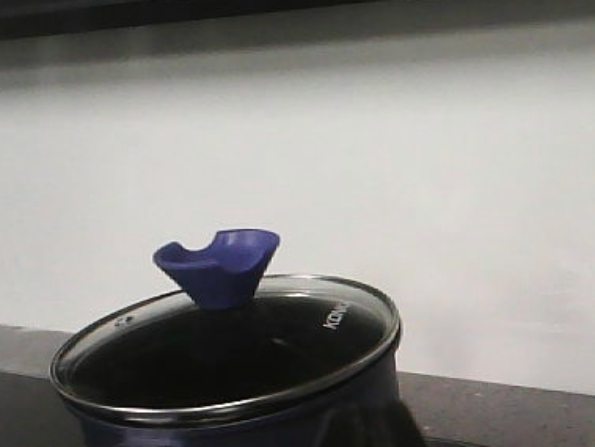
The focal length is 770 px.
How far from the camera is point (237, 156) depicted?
0.669 m

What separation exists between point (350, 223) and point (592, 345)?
21.2cm

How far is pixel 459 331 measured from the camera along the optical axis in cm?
60.7

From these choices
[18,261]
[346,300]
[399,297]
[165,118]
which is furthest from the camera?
[18,261]

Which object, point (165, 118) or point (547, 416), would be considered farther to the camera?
point (165, 118)

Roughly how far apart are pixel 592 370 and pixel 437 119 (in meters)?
0.222

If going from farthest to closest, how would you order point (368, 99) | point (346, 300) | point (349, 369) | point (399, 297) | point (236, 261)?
point (399, 297), point (368, 99), point (346, 300), point (236, 261), point (349, 369)

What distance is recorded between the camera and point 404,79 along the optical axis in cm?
56.8

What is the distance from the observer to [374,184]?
0.606 metres

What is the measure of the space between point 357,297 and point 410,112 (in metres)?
0.211

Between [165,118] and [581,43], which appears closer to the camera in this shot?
[581,43]

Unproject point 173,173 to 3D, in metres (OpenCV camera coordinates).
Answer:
(-0.111, -0.045, 0.712)

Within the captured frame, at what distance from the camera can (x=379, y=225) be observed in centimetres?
61.6

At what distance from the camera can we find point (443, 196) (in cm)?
57.8

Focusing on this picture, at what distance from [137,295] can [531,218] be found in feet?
1.357

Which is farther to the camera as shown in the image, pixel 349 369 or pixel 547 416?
pixel 547 416

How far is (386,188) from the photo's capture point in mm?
602

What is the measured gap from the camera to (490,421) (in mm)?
551

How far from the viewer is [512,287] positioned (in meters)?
0.571

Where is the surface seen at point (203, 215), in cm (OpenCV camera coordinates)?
(-8.5, -0.7, 70.9)

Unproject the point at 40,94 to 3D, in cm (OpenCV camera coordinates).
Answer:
(-24.3, -12.2, 77.0)

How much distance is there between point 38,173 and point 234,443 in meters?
0.562

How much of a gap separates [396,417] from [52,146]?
2.391ft
